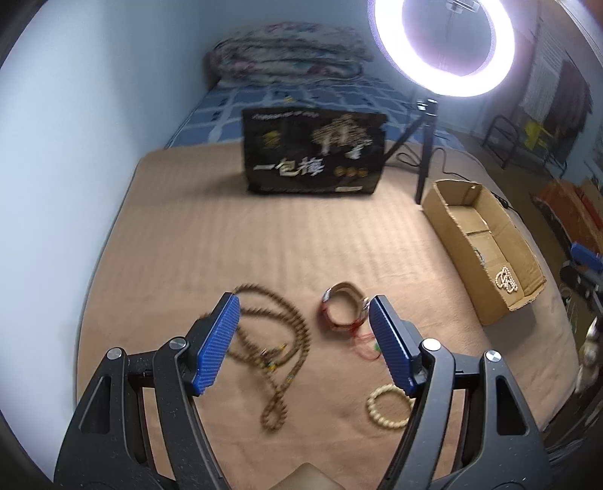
**Question:** Straight-line distance, the surface at [415, 123] to the surface at [391, 392]? (in m)
**Answer:** 0.44

**Question:** Less than 0.1 meters between the lens and the surface at [340, 343]?
**Answer:** No

**Question:** What's the additional depth of the surface at [189, 268] compared with the surface at [391, 392]? (in m)
**Answer:** 0.09

